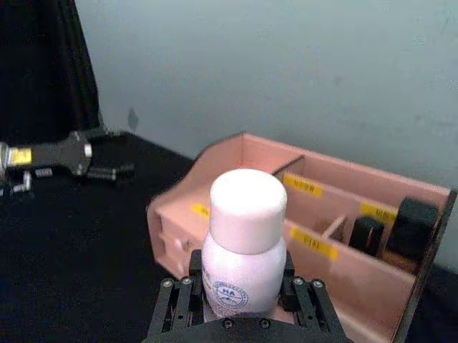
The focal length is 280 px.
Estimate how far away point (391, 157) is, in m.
0.383
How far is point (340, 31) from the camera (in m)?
0.373
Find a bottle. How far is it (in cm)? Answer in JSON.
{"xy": [244, 250], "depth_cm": 11.8}
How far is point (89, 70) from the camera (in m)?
0.915
